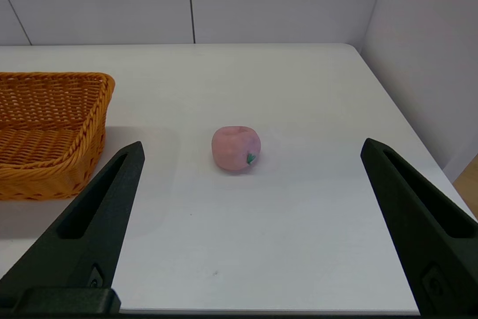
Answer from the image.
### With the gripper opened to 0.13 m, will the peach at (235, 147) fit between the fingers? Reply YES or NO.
YES

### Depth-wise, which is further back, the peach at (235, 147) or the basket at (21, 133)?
Depth comparison of the peach at (235, 147) and the basket at (21, 133): the farther is the basket.

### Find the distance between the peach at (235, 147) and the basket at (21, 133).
As the crow flies, the peach at (235, 147) to the basket at (21, 133) is 35.1 cm.

